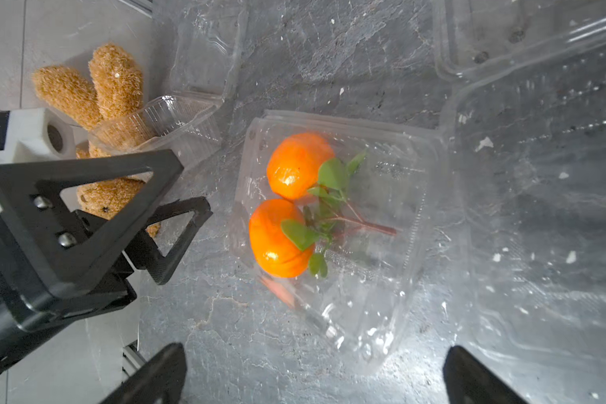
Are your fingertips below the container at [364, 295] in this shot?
yes

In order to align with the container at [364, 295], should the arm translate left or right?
right

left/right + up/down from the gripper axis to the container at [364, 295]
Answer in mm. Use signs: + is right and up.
(39, -86)

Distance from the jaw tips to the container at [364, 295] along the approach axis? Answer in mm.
116

